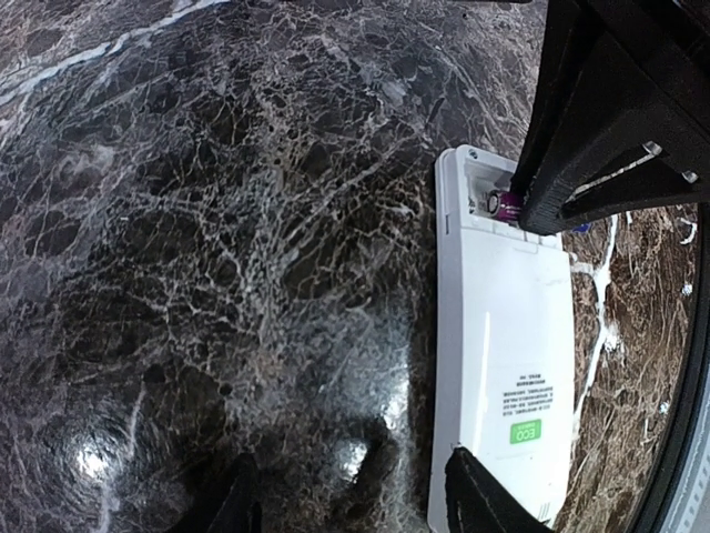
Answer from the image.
| Distance (point (x=99, y=14), point (x=174, y=198)) (cm) | 9 |
| measured depth of point (x=174, y=198) (cm) | 11 |
| point (x=155, y=348) camera depth (cm) | 10 |
| depth reading for point (x=198, y=354) (cm) | 10 |
| lens-to-point (x=99, y=14) distance (cm) | 11 |
| point (x=307, y=389) depth value (cm) | 11 |
